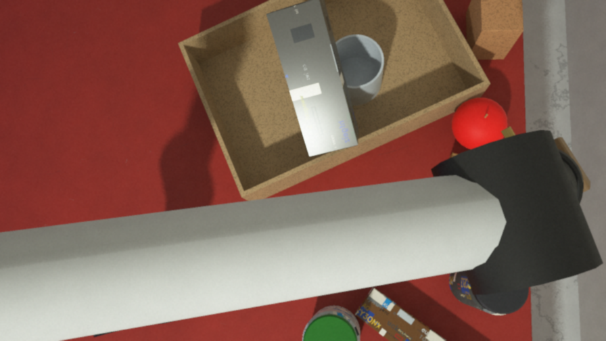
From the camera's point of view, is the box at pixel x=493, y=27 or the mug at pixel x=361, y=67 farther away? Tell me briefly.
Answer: The more distant is the mug.
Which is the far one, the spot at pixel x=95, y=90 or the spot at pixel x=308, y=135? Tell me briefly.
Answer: My answer is the spot at pixel x=95, y=90.
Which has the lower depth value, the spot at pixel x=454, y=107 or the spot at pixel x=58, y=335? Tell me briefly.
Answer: The spot at pixel x=58, y=335, I think.
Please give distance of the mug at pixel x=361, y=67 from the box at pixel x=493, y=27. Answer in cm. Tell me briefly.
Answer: My estimate is 20.1cm.
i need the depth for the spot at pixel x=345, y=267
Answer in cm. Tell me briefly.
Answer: Roughly 22.3cm.
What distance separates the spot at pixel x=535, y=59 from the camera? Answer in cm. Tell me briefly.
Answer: It's about 137.3cm away.
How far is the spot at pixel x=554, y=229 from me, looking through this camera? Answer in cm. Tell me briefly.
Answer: It's about 23.2cm away.
